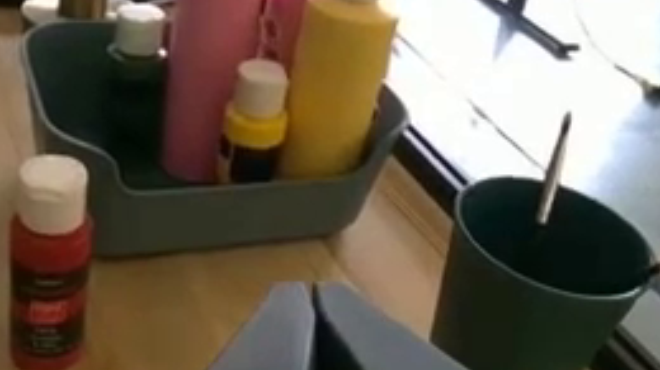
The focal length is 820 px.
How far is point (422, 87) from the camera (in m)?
2.662
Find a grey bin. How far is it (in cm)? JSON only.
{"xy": [158, 216], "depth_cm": 42.5}
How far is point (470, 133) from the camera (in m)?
2.443
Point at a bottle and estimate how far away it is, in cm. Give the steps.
Pixel: (349, 29)
Edges: (295, 54), (384, 73)
Apparent span = sqrt((384 - 295)^2 + (73 - 54)^2) = 91 px
Physical span ≈ 4.8 cm
Distance from the camera = focal length * physical span / apparent span = 820 * 4.8 / 91 = 43.3 cm
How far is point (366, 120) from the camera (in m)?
0.455
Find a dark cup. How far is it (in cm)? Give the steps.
Pixel: (541, 292)
Edges: (454, 227), (607, 337)
Apparent span = sqrt((607 - 454)^2 + (337 - 227)^2) = 188 px
Physical span ≈ 7.3 cm
Distance from the camera = focal length * physical span / apparent span = 820 * 7.3 / 188 = 31.8 cm
